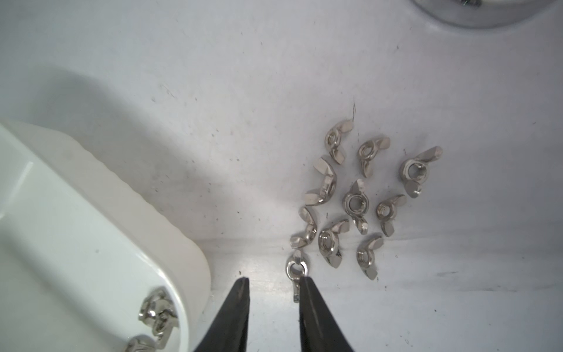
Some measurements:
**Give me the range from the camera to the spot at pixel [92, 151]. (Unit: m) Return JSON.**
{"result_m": 0.182}

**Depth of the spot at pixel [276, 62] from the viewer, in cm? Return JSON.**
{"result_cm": 16.8}

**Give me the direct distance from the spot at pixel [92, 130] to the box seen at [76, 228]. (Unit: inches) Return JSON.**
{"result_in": 3.4}

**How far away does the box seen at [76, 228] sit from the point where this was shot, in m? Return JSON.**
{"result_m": 0.184}

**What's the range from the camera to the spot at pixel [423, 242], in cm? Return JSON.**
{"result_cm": 15.9}

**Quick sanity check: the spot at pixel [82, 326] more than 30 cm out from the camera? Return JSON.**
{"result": false}

